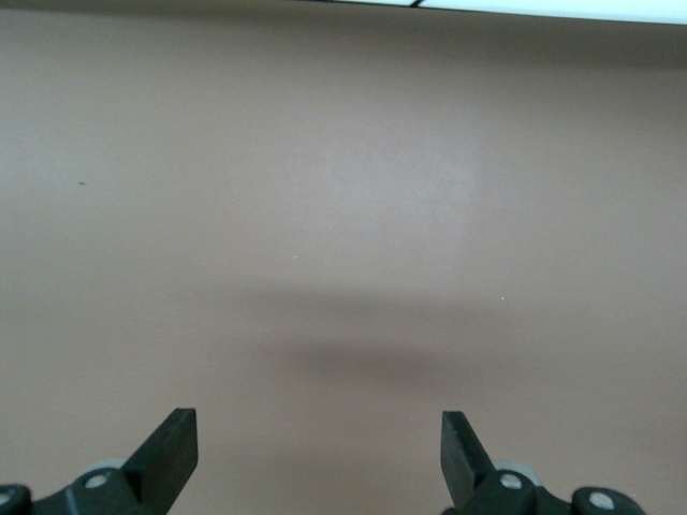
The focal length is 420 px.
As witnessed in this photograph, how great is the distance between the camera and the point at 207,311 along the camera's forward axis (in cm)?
57.1

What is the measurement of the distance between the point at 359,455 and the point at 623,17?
2.086 feet

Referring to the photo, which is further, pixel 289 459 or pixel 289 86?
pixel 289 459

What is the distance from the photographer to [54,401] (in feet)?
1.961

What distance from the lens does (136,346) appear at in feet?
1.910

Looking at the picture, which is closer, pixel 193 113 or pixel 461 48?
pixel 461 48

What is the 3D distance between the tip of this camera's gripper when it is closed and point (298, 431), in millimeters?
446

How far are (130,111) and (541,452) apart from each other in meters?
0.717

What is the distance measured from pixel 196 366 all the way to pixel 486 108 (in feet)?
1.693

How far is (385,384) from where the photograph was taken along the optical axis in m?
0.557

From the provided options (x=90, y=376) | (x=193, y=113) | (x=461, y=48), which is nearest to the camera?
(x=461, y=48)

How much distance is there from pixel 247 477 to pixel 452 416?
1.758ft

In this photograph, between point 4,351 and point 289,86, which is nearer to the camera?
point 289,86

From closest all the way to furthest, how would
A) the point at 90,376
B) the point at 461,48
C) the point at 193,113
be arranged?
1. the point at 461,48
2. the point at 193,113
3. the point at 90,376

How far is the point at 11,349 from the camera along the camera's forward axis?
0.598m

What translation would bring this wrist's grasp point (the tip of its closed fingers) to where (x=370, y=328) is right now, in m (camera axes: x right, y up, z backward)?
(0.042, -0.026, -0.390)

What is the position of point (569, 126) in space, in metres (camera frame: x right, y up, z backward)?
(0.278, 0.170, -0.516)

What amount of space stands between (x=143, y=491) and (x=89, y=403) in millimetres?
591

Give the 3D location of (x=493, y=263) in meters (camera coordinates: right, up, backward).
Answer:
(0.189, -0.002, -0.536)

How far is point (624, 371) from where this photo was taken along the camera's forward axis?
53.2 cm

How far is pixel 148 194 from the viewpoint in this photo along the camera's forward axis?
566 millimetres

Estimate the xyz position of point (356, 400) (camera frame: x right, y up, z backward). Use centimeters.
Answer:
(1.4, -18.8, -56.2)

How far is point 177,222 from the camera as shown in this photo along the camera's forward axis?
56.6 centimetres

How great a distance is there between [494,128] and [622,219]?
0.648ft

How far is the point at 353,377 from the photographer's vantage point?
1.839 feet

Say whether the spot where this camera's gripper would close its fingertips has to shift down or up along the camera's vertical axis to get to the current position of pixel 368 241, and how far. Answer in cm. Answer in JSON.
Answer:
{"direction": "up", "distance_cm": 8.9}

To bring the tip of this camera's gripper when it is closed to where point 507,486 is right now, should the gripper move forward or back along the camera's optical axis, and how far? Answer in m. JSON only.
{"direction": "back", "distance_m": 0.062}
